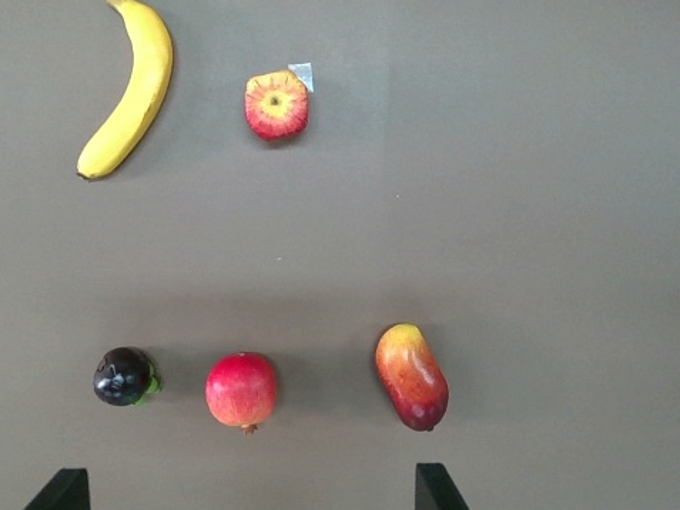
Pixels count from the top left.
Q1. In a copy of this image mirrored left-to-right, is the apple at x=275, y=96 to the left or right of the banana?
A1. Left.

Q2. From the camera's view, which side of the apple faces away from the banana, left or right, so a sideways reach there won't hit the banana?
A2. Right.

